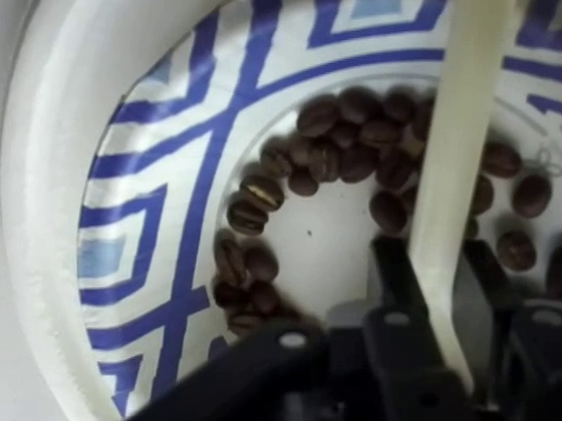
Along the viewing direction, how far away is the cream spoon at 478,80, in millimetres? No need to be exact. Answer: The cream spoon at 478,80 lies at roughly 135 mm from the camera.
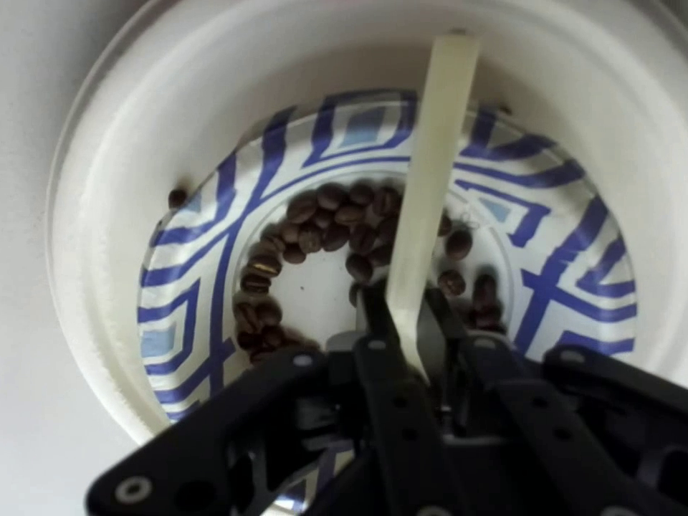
Along the viewing direction, how far away is the round white plate at 104,301, in millimetres? No need to be exact. Answer: The round white plate at 104,301 lies at roughly 158 mm from the camera.
